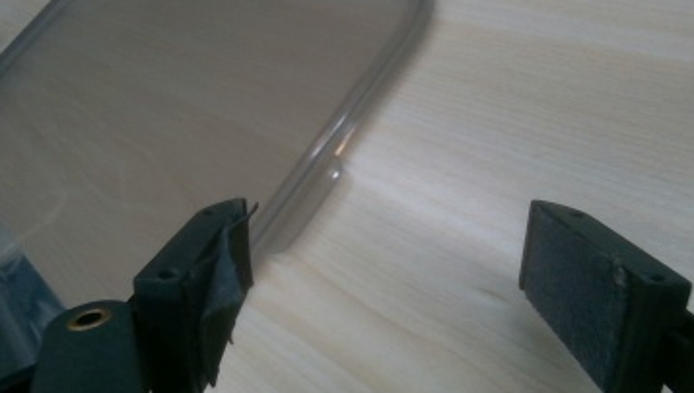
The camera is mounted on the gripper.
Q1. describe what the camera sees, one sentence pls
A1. Two dark gripper fingers with worn padding are open over a pale wood-grain surface, with a clear plastic tray or lid-like item at the upper left.

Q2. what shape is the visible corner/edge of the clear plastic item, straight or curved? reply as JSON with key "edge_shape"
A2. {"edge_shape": "mostly straight"}

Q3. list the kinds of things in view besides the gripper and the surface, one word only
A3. plastic

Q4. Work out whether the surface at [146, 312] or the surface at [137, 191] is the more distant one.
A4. The surface at [137, 191], by depth.

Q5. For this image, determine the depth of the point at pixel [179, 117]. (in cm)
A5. Roughly 21.8 cm from the viewpoint.

